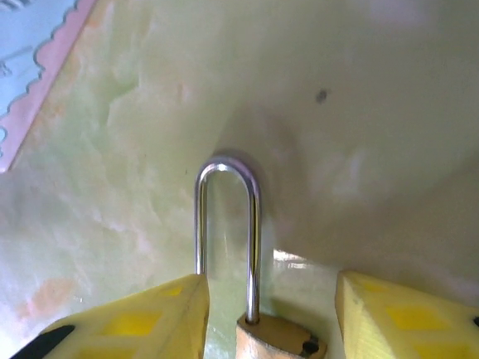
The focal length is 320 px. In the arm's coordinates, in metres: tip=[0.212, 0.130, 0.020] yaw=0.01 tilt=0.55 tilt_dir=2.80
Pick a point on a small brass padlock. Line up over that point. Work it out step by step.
Small brass padlock: at (278, 341)
Spot straight below the gripper: (289, 269)
Gap right in the image ≈ 0.000 m
Gap up in the image ≈ -0.021 m
Image right, in the arm's axes = (cos(yaw), sin(yaw)) = (cos(0.01), sin(0.01)) = (1.000, 0.010)
Image up, in the arm's axes = (-sin(yaw), cos(yaw)) = (-0.010, 1.000)
Move = gap right × image right + gap up × image up = 0.000 × (1.000, 0.010) + (-0.021) × (-0.010, 1.000) = (0.000, -0.021) m
Goal = tip + move = (0.212, 0.130) + (0.000, -0.021) = (0.212, 0.109) m
Length of the move = √(0.000² + (-0.021)²) = 0.021 m
Already lined up (within 0.02 m)? 0.021 ≥ 0.02, so no
